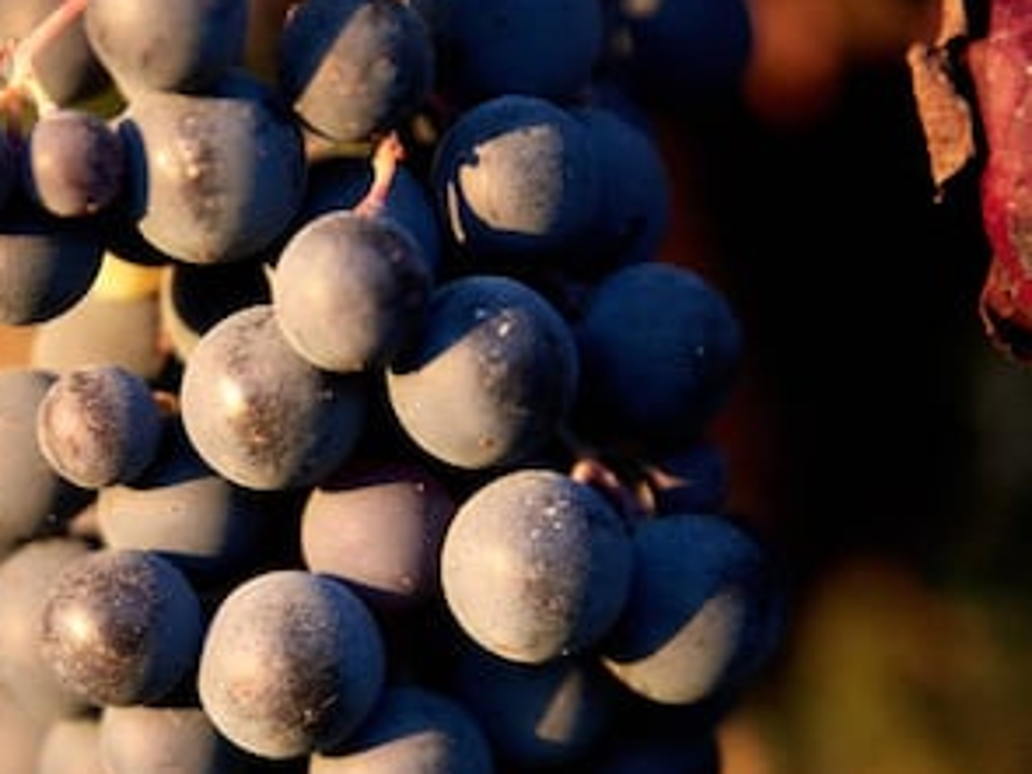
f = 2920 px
Prompt: Before I pick it up, is the individual grape near <694, 611> wider than 0.03 m?
Response: No.

Prompt: I want to know how far the individual grape near <694, 611> is from the camera.
Response: 0.221 m, roughly.

